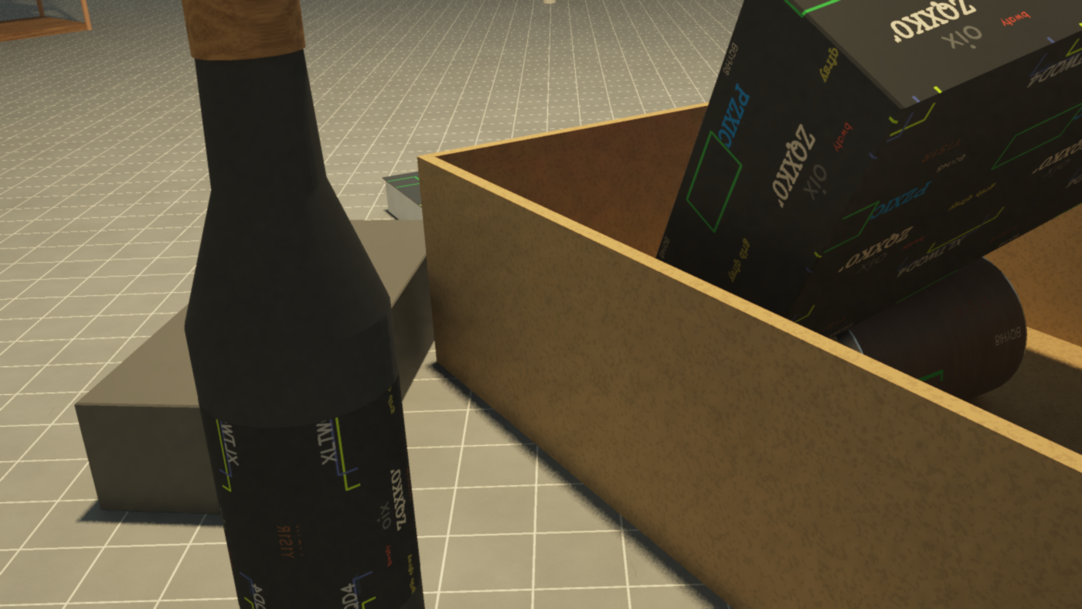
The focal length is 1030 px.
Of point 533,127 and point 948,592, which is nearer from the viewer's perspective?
point 948,592

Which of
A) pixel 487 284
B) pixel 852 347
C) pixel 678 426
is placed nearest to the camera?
pixel 678 426

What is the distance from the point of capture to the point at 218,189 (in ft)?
0.92

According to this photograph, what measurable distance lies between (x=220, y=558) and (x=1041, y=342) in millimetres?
440

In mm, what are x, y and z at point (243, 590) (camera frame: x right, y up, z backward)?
(-93, -89, -320)

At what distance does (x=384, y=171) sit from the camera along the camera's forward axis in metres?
0.97

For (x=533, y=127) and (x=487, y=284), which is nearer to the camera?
(x=487, y=284)

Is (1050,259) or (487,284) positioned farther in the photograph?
(1050,259)

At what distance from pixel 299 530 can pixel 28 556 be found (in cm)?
19.9

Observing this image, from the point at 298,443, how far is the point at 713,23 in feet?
5.29

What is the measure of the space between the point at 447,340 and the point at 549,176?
108 millimetres

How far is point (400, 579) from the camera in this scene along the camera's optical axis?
32.6cm

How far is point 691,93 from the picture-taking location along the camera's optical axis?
124.0 centimetres

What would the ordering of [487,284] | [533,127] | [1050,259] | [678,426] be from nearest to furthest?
[678,426], [487,284], [1050,259], [533,127]

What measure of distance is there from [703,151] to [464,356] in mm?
216

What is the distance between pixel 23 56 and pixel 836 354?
1.84 metres

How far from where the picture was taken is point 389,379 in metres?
0.31

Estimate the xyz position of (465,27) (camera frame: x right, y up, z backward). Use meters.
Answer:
(-0.137, 0.504, -1.870)

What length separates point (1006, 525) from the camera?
0.859 ft

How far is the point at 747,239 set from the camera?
1.231 feet

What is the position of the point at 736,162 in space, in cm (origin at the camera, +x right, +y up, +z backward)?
(6.9, 5.0, -36.3)

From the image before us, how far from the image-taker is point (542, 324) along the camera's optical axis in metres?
0.46

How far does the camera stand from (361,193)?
0.91 meters
